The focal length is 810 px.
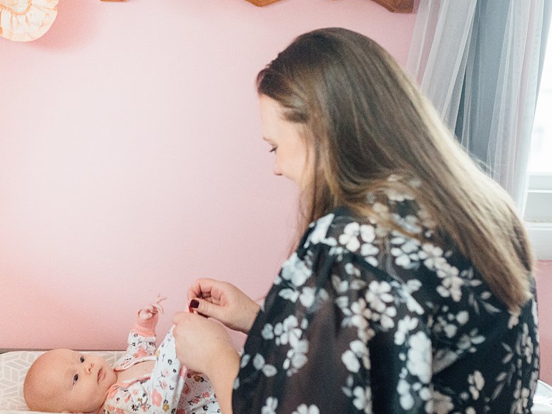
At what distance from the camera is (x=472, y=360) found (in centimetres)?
113

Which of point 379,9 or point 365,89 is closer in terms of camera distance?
point 365,89

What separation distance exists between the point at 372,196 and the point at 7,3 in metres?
1.08

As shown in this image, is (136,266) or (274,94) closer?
(274,94)

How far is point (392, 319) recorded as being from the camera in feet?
3.52

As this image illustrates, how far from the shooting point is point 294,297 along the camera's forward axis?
1094 millimetres

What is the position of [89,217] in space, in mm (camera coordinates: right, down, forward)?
(-468, 27, 1986)

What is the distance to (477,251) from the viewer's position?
112cm

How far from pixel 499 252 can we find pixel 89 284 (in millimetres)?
1175

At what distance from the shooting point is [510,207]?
127 centimetres

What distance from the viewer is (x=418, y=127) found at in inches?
47.0

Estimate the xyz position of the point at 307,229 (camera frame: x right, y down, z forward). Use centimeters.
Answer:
(4, 3, 116)

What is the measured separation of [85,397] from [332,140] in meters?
0.88

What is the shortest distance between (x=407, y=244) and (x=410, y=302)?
0.08 m

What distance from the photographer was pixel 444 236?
3.66 feet

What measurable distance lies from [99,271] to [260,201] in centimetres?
45

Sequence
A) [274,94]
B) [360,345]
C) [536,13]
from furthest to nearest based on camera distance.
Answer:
[536,13] → [274,94] → [360,345]

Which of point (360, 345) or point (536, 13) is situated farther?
point (536, 13)

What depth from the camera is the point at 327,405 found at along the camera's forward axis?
1039mm

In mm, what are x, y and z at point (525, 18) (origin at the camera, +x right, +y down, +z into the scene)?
(552, -421, 1875)

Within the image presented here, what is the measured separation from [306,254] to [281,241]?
1002 millimetres

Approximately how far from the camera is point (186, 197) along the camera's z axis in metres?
2.04

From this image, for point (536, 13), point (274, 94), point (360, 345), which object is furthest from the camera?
point (536, 13)
